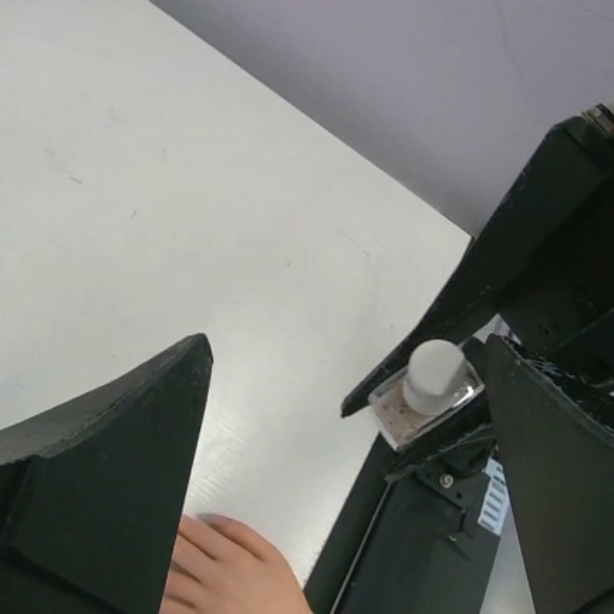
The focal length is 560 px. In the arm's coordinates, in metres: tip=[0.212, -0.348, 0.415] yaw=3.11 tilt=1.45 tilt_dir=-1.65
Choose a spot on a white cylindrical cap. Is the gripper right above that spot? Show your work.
White cylindrical cap: at (437, 371)
Going straight down, the gripper lands at: (163, 531)
Offset right in the picture ≈ 0.026 m
Offset up in the picture ≈ -0.004 m
Picture right, in the arm's axes = (cos(yaw), sin(yaw)) = (cos(3.11), sin(3.11)) = (-1.000, 0.032)
Picture up, in the arm's axes = (-sin(yaw), cos(yaw)) = (-0.032, -1.000)
Move = offset right × picture right + offset up × picture up = 0.026 × (-1.000, 0.032) + (-0.004) × (-0.032, -1.000) = (-0.026, 0.005) m
Target = tip + move = (0.212, -0.348) + (-0.026, 0.005) = (0.186, -0.343) m
Distance to move = √((-0.026)² + 0.005²) = 0.026 m
Lined up (within 0.02 m)? 0.026 ≥ 0.02, so no
